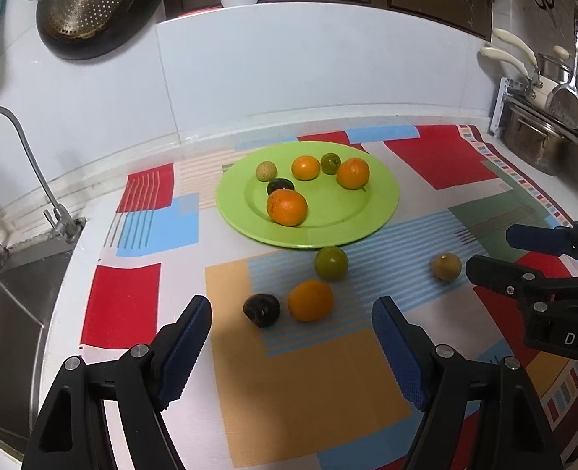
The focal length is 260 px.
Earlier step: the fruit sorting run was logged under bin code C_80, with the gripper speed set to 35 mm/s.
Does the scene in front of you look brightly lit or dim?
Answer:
Brightly lit
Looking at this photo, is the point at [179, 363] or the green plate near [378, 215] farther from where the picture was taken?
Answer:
the green plate near [378, 215]
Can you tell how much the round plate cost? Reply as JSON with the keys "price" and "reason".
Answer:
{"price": null, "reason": "I can't tell the price from a photo"}
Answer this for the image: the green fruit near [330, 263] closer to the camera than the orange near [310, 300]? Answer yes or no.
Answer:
no
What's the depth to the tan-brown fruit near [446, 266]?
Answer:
approx. 19.6cm
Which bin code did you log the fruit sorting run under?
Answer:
I logged the run under bin code C_80.
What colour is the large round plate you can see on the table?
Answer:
Bright green
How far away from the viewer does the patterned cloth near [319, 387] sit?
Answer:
approx. 15.6cm
